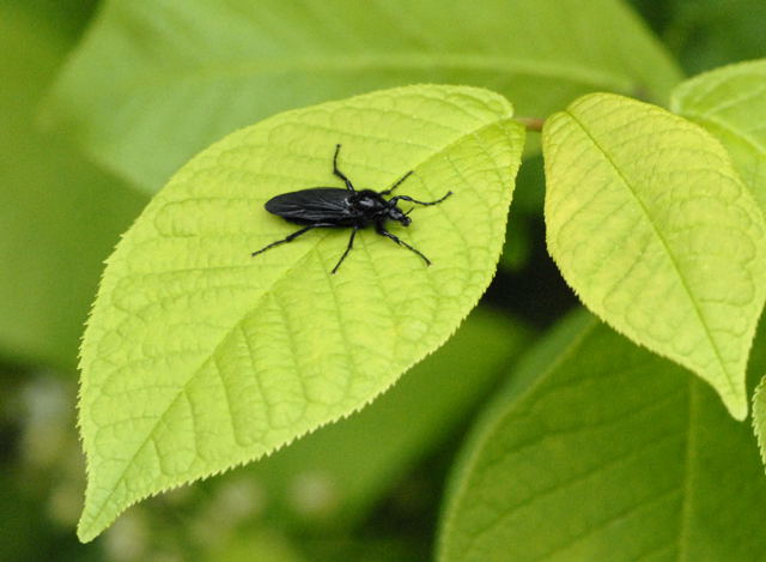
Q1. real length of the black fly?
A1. 14 mm.

